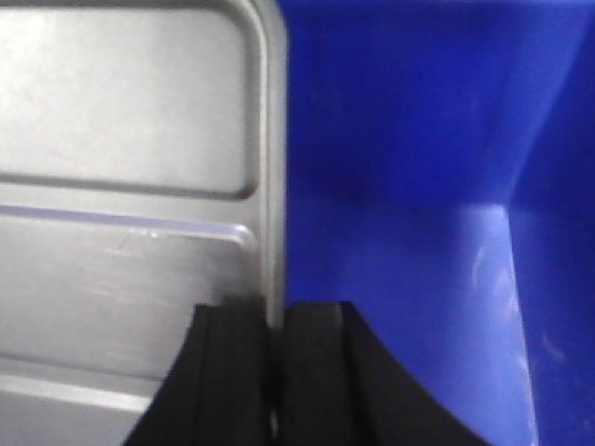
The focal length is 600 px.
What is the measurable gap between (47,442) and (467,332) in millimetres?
272

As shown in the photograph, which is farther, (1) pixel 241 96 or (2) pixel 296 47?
(2) pixel 296 47

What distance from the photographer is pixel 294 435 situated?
0.276 ft

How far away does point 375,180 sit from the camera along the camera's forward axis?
411 millimetres

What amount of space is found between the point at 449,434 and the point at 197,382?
1.38 inches

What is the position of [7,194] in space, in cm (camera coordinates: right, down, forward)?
(-6.6, -0.7, 13.6)

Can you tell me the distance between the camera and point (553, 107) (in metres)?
0.334

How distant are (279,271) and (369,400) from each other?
0.047 meters

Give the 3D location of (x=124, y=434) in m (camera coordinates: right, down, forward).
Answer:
(-0.047, 0.057, 0.165)

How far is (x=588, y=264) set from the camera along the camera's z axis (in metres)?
0.295

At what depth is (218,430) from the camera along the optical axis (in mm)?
80

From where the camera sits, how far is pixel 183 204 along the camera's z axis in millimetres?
123

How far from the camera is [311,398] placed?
0.090 m

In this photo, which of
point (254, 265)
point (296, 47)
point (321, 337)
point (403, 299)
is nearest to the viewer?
point (321, 337)

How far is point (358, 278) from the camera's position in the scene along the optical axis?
0.408 metres

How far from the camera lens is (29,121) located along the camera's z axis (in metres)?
0.124

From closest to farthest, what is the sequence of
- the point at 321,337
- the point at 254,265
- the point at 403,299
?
1. the point at 321,337
2. the point at 254,265
3. the point at 403,299

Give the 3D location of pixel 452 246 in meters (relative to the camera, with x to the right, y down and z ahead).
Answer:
(0.103, 0.016, 0.413)

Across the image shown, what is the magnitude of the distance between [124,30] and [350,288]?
12.26 inches

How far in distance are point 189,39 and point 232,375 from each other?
0.062 metres

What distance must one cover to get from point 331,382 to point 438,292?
0.318 metres

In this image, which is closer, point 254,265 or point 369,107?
point 254,265

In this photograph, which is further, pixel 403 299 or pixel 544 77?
pixel 403 299
